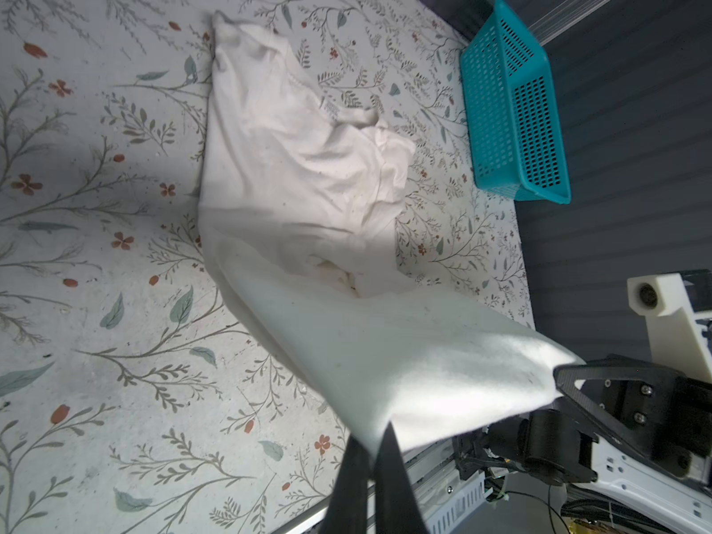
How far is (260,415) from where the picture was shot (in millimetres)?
294

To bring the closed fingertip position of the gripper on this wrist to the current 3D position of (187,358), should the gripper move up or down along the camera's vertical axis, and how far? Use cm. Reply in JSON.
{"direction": "down", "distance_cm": 2.2}

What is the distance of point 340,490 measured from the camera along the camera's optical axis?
6.7 centimetres

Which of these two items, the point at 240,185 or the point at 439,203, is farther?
the point at 439,203

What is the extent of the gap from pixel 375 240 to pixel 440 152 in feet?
0.80

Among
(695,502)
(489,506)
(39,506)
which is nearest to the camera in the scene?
(39,506)

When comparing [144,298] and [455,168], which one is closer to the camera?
[144,298]

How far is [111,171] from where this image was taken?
0.826ft

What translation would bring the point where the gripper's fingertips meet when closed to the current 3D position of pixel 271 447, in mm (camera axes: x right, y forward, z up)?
(-85, 202, -113)

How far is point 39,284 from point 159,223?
83mm

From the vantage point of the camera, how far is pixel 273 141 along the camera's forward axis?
33.7 cm

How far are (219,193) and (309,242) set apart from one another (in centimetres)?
10.3

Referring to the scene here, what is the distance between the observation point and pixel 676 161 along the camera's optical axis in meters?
0.53

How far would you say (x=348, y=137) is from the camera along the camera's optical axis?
0.40 m

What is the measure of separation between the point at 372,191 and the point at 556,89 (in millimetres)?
597

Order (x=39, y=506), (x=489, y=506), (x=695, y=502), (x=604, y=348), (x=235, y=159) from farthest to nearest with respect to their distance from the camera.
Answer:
(x=604, y=348)
(x=489, y=506)
(x=695, y=502)
(x=235, y=159)
(x=39, y=506)

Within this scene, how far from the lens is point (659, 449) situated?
0.21 metres

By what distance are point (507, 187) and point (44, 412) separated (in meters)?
0.67

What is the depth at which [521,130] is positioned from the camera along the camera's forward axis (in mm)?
721

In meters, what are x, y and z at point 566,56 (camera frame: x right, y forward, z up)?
(0.485, 0.666, 0.454)

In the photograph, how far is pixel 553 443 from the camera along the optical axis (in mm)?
397

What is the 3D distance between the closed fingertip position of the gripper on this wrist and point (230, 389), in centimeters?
22.9

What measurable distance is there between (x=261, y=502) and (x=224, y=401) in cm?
9.7

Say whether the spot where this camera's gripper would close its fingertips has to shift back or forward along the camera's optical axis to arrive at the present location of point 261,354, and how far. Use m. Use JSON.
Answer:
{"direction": "forward", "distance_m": 0.208}

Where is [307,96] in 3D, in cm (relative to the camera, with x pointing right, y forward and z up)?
(-5.9, 37.2, 19.6)

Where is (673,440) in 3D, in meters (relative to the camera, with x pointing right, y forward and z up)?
(0.234, 0.208, -0.119)

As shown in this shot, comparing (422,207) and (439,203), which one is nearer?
(422,207)
